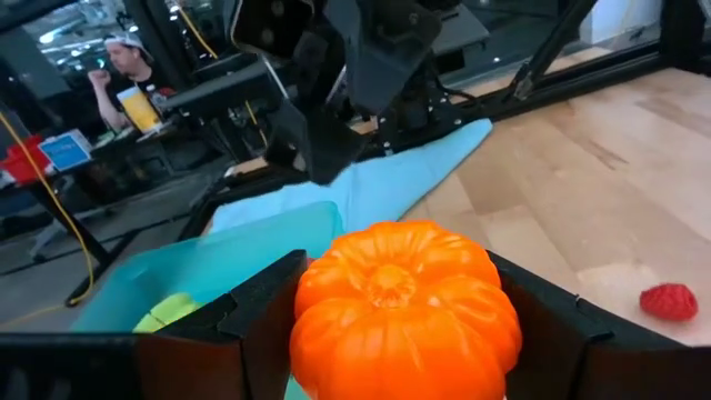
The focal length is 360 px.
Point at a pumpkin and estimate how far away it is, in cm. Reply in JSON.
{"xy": [406, 333], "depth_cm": 6.4}
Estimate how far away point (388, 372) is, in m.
0.06
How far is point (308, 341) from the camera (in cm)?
6.9
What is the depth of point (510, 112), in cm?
51.1
